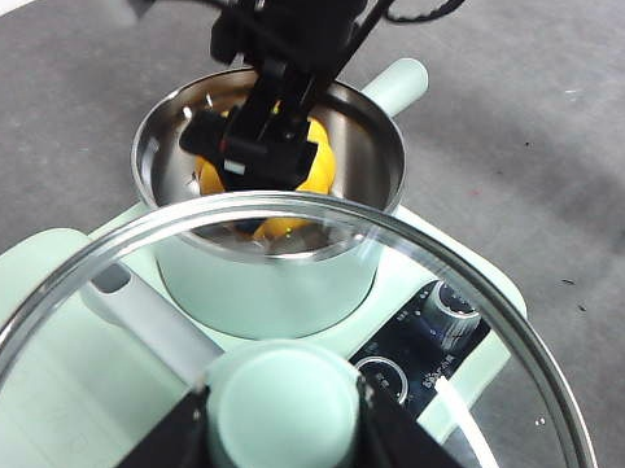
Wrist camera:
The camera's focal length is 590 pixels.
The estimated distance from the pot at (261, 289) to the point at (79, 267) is 6.2 in.
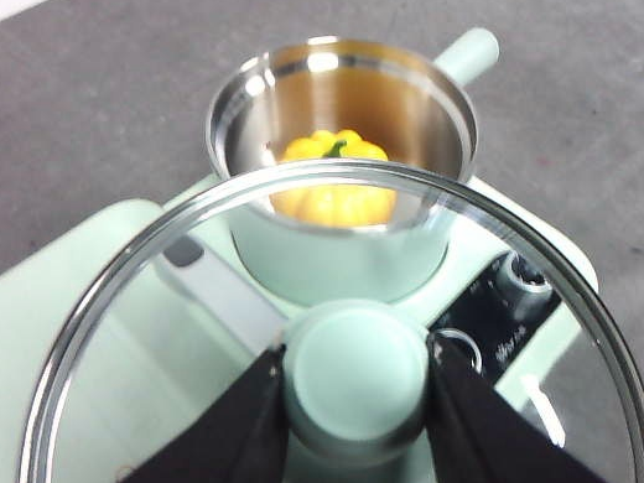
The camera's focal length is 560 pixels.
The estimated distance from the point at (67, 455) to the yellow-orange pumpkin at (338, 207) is 7.2 in.
